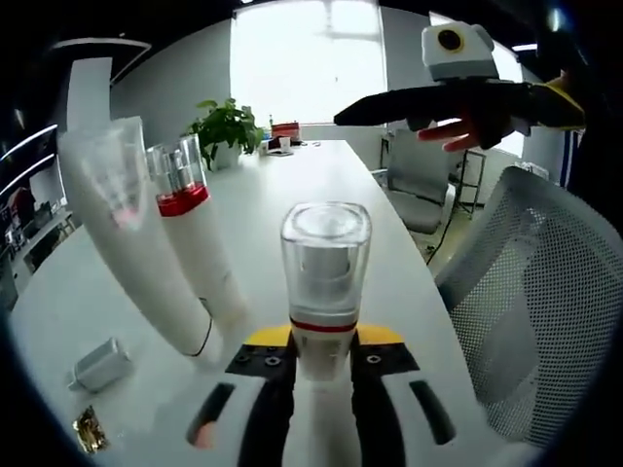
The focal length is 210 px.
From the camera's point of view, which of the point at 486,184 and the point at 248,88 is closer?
the point at 248,88

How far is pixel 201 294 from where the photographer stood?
0.141 meters

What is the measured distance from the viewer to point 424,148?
48.03 inches

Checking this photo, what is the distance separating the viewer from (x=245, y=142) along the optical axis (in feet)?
2.725

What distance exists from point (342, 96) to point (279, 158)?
158.7 cm

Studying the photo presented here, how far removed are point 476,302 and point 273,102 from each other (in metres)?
2.479

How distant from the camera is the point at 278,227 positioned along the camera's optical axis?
339mm

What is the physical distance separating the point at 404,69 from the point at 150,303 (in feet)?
8.737

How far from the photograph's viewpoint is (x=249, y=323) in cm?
17.7

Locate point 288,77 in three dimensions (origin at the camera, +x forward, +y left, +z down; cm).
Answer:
(181.5, 30.2, -175.2)

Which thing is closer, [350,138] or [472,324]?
[472,324]

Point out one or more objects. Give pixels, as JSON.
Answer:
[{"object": "clear-capped pump bottle", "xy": [324, 282]}]

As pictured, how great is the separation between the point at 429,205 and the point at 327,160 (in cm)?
87.6

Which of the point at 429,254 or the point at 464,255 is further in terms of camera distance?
the point at 429,254

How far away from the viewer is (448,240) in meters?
1.661

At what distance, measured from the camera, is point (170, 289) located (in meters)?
0.101

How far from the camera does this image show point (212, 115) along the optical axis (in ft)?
2.258

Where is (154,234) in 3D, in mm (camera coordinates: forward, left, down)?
(91, 92, 1)
